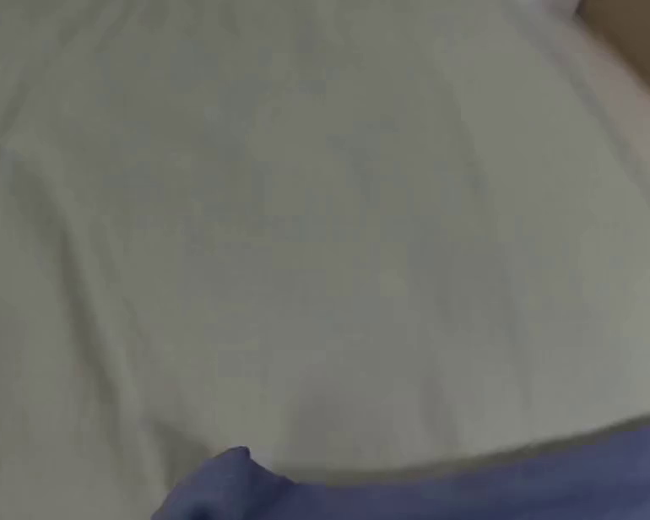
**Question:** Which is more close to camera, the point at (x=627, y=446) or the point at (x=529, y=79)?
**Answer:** That's the point at (x=627, y=446).

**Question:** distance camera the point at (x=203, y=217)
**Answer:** 20.8 cm from the camera.

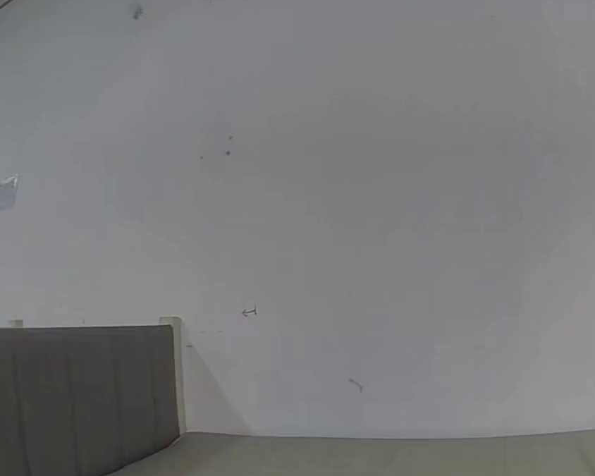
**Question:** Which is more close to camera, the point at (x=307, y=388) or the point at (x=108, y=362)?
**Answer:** That's the point at (x=108, y=362).

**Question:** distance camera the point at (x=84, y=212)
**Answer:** 153.6 cm from the camera.

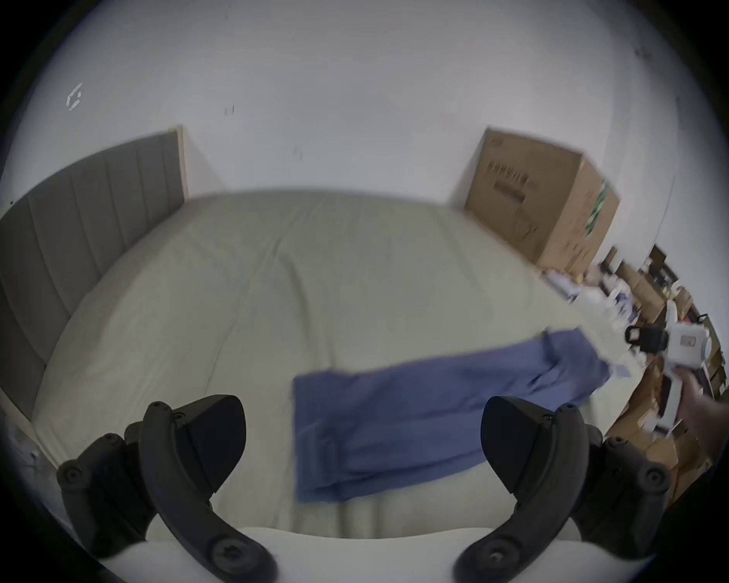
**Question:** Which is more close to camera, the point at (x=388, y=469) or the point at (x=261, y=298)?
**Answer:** That's the point at (x=388, y=469).

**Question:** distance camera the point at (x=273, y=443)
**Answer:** 19.1 cm from the camera.

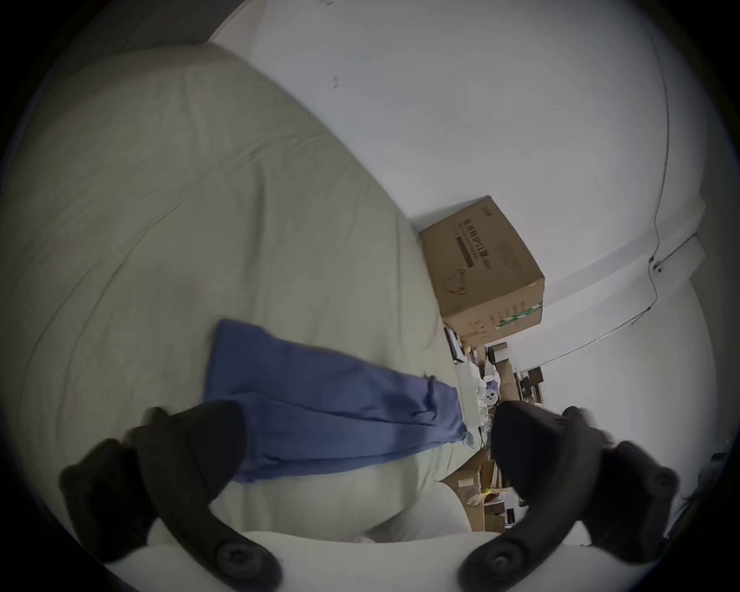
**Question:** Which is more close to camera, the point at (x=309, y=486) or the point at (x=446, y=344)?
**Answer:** That's the point at (x=309, y=486).

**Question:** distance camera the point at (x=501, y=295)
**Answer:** 80.8 cm from the camera.

